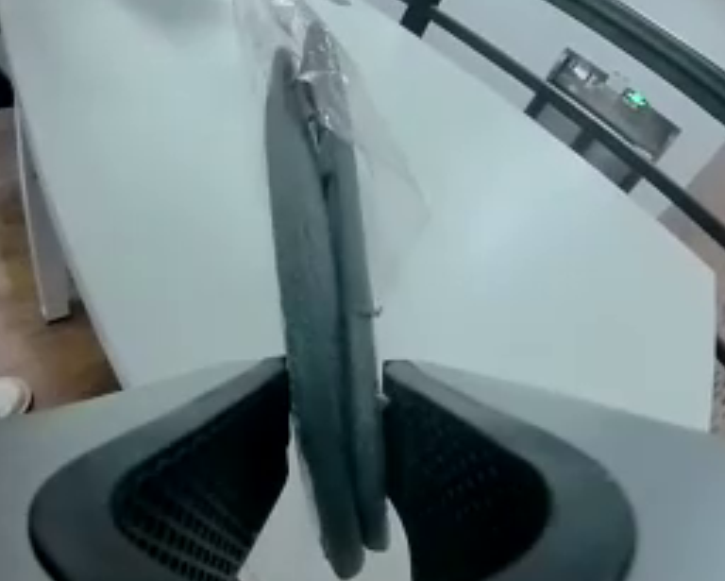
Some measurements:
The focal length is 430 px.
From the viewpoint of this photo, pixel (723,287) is 2.20 metres away.
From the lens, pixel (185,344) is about 0.19 metres away.
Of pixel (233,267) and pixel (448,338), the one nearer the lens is pixel (233,267).
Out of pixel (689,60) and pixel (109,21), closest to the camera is pixel (109,21).
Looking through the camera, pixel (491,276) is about 0.31 metres away.
